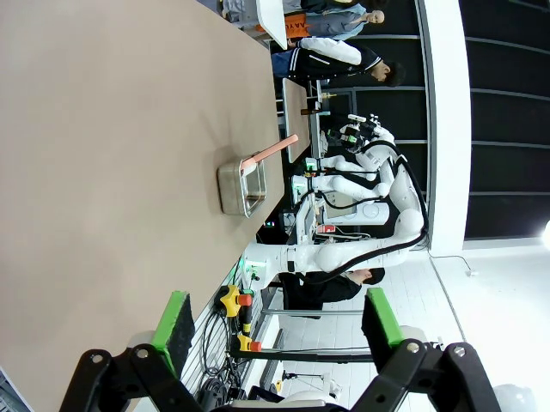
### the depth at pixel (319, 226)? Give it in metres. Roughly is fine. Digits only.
3.40

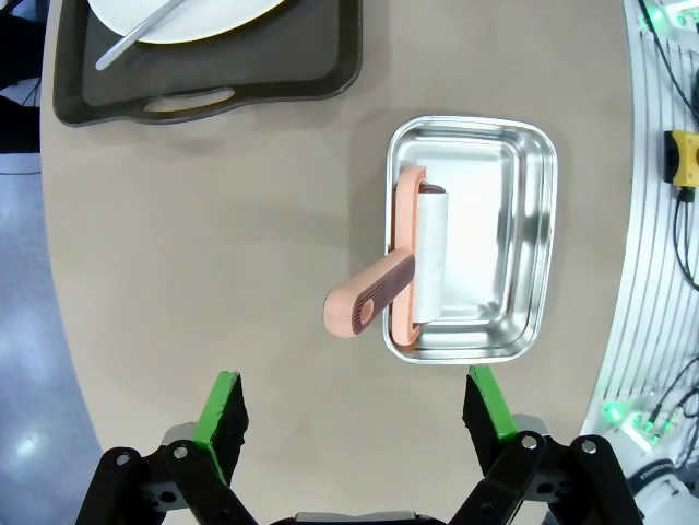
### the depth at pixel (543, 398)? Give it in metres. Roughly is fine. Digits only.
0.37

